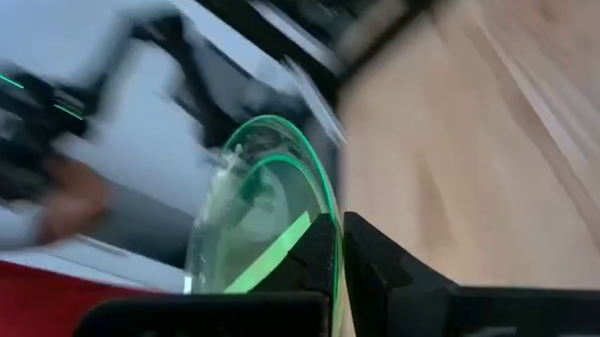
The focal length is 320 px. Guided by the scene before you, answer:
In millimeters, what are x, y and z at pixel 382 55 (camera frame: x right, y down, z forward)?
(132, -180, 510)

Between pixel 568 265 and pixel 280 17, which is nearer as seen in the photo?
pixel 568 265

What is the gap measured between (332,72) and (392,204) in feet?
1.059

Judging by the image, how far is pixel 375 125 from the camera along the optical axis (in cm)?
42.9

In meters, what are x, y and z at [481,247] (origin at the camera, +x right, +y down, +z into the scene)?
(0.133, 0.058, 0.232)

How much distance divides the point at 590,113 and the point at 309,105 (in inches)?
14.88

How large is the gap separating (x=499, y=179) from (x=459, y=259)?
0.227 ft

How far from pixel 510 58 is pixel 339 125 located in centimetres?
25.9

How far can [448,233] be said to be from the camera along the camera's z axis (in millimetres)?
260

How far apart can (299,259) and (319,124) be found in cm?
48.0

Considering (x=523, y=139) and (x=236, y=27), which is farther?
(x=236, y=27)

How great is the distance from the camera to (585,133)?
211mm

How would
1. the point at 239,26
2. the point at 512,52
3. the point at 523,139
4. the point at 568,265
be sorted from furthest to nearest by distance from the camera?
the point at 239,26
the point at 512,52
the point at 523,139
the point at 568,265

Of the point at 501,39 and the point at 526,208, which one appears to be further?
the point at 501,39

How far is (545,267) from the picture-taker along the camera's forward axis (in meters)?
0.192

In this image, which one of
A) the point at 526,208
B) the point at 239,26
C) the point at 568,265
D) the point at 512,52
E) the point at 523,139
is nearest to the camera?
the point at 568,265

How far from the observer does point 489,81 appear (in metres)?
0.302

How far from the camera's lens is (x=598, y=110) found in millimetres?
211

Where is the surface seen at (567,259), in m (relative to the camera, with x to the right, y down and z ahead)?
(0.159, 0.054, 0.185)

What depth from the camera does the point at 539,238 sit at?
203mm

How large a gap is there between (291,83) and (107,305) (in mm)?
533

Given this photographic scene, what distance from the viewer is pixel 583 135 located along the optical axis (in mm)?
211

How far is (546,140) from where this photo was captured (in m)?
0.230
